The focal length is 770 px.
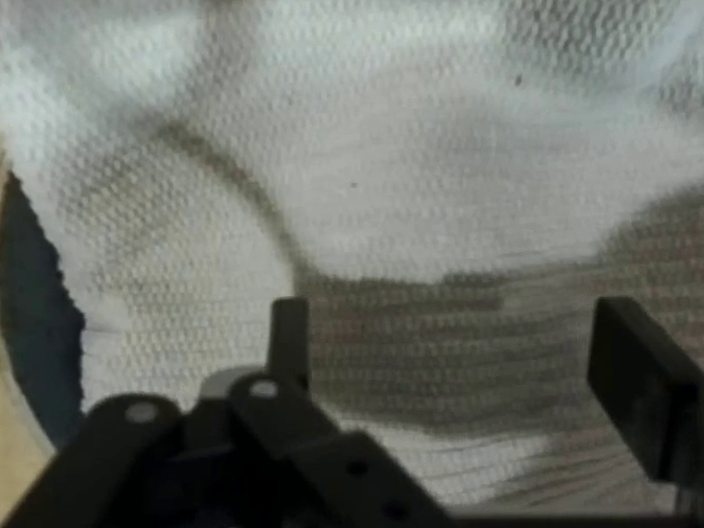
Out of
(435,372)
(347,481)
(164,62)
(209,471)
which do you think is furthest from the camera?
(435,372)

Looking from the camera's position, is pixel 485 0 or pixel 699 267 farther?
pixel 699 267

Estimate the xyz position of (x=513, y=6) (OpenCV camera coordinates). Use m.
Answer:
(0.033, -0.053, 0.161)

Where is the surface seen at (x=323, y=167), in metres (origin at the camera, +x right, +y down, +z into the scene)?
(-0.007, -0.022, 0.175)

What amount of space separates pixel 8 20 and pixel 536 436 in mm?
146

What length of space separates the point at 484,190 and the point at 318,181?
3.8 centimetres

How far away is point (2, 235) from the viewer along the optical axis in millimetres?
166

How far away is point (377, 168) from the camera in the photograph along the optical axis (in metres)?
0.172

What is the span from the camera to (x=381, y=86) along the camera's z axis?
17.0cm

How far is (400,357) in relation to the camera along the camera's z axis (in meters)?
0.179

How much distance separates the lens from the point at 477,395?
182mm

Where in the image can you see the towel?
(405, 152)

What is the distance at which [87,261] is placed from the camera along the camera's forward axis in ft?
0.595

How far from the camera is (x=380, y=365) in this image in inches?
7.06

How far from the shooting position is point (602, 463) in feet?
0.643

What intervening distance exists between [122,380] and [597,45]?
0.134 m

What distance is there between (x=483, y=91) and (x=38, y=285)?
0.371 ft

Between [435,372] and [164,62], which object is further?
[435,372]
